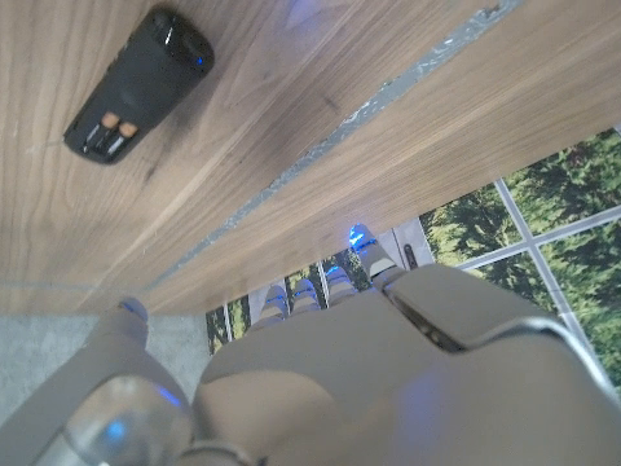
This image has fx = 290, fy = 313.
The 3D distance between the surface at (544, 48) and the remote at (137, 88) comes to 11.8 inches.
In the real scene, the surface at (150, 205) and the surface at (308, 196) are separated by 7.4 inches, point to point.
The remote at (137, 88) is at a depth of 7.0 inches.
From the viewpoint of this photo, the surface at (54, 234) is 13.0 inches away.
